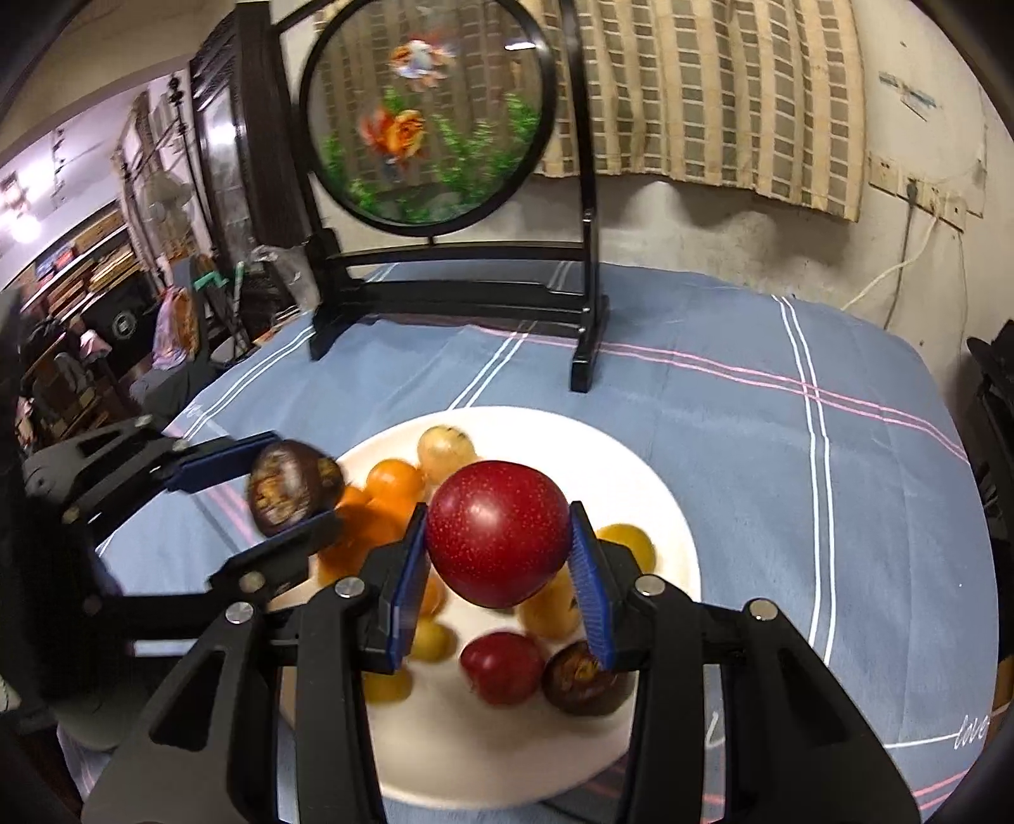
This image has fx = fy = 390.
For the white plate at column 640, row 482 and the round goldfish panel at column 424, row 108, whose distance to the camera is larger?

the round goldfish panel

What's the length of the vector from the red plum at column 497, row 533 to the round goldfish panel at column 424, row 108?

approx. 37.5cm

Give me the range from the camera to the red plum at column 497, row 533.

approx. 9.1cm

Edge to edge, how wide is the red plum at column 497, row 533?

approx. 4.0cm

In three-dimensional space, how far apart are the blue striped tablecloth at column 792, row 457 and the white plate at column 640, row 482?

approx. 13.3cm

